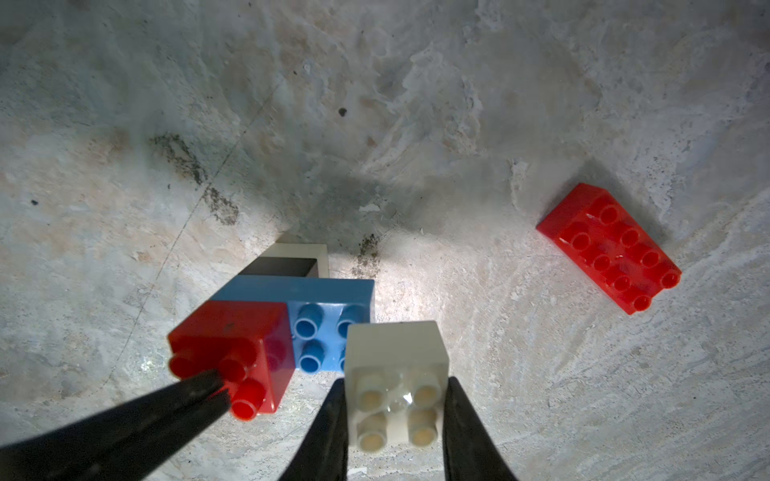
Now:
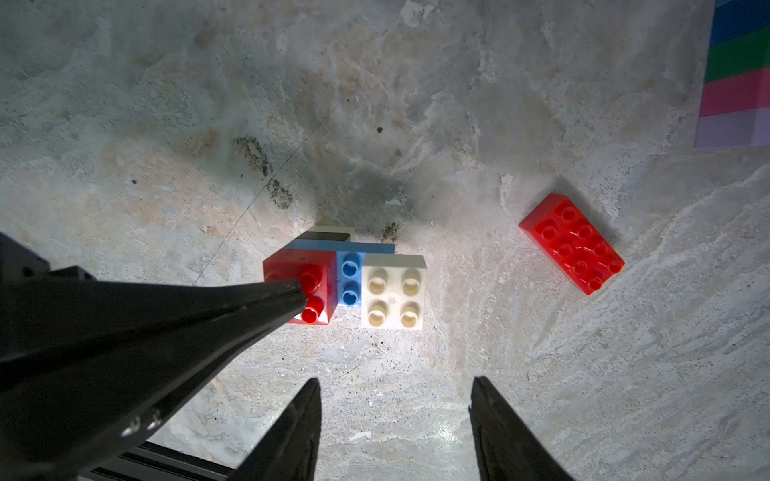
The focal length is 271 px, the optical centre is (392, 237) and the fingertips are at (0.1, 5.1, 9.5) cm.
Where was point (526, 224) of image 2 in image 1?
[547, 226]
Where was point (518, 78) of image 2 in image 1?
[534, 22]
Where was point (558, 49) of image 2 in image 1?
out of view
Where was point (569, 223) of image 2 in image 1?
[608, 226]
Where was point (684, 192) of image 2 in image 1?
[764, 170]
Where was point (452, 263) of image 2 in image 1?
[451, 280]
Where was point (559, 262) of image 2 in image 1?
[592, 276]
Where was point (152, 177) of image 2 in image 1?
[55, 195]
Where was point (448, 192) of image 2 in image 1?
[441, 190]
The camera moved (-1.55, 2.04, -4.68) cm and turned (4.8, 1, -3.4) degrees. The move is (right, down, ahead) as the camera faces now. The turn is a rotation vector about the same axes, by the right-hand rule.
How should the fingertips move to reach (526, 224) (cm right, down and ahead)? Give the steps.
Match in image 1: (547, 226)
Lens distortion: small
Without the rotation = (547, 226) rotated by (-4.8, -1, 3.4) degrees = (541, 258)
Disparity in y = 258 - 224 = 34 px
Pixels from centre = 258 - 237 = 21 px
Depth = (focal length * move down - pixels from centre * move ahead) / disparity = (271 * 2.04 - 21 * (-4.68)) / 34 = (552.84 - (-98.28)) / 34 = 651.12 / 34 = 19.2 cm
Right of the camera = (x - centre x) * depth / focal length = (526 - 392) * 19.2 / 271 = 9.5 cm
Down from the camera = (y - centre y) * depth / focal length = (224 - 237) * 19.2 / 271 = -0.9 cm
Offset = (right, down, depth) - fingertips = (9.5, -0.9, 19.2) - (0.1, 5.1, 9.5) = (9.4, -6.0, 9.7) cm
If I closed now, would that point be between the fingertips? no
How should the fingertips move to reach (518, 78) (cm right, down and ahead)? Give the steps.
Match in image 1: (534, 22)
Lens distortion: small
Without the rotation = (534, 22) rotated by (-4.8, -1, 3.4) degrees = (531, 66)
Disparity in x = 531 - 518 = 13 px
Pixels from centre = 531 - 392 = 139 px
Depth = (focal length * move right - pixels from centre * move ahead) / disparity = (271 * (-1.55) - 139 * (-4.68)) / 13 = (-420.05 - (-650.52)) / 13 = 230.47 / 13 = 17.7 cm
Right of the camera ~ 8.3 cm
Down from the camera ~ -9.6 cm
Offset = (right, down, depth) - fingertips = (8.3, -9.6, 17.7) - (0.1, 5.1, 9.5) = (8.2, -14.7, 8.2) cm
If I closed now, would that point be between the fingertips? no
